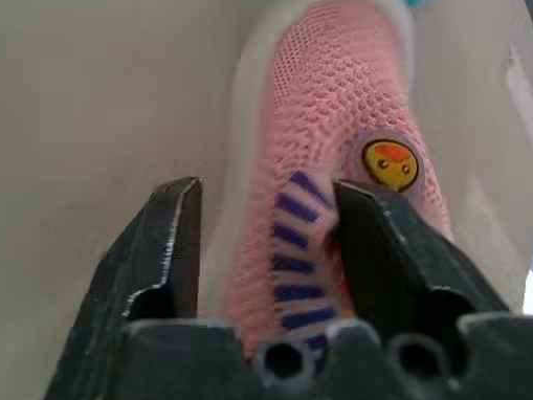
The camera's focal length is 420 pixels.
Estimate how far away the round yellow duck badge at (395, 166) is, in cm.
11.0
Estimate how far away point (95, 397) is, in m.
0.055
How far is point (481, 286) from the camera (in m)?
0.064
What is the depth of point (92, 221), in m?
0.108
